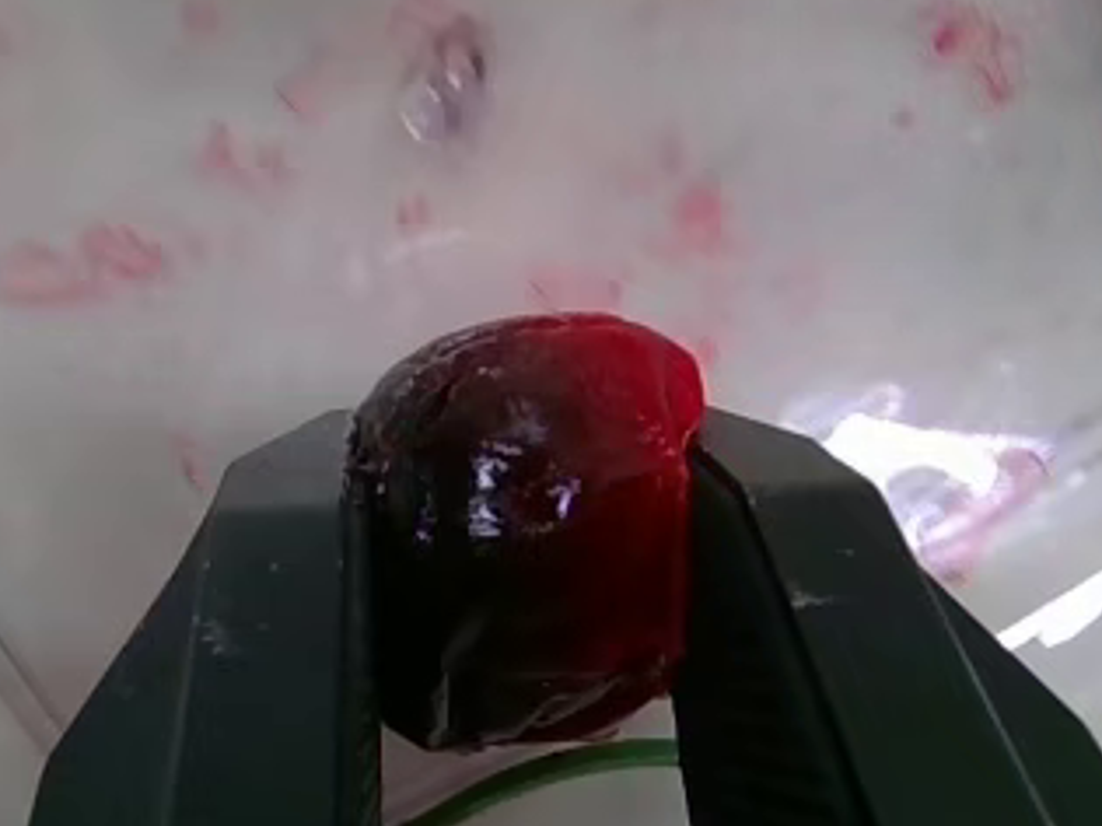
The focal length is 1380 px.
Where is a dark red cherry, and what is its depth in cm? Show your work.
Pixel: (523, 523)
Opposite edges: (528, 320), (528, 740)
Size in pixels = 740 - 320 = 420 px
Actual size ≈ 2.7 cm
Depth = focal length × actual size / size in pixels = 1380 × 2.7 / 420 = 8.9 cm
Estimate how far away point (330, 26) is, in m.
0.10
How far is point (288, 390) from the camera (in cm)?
10.7
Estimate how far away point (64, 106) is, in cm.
10.0
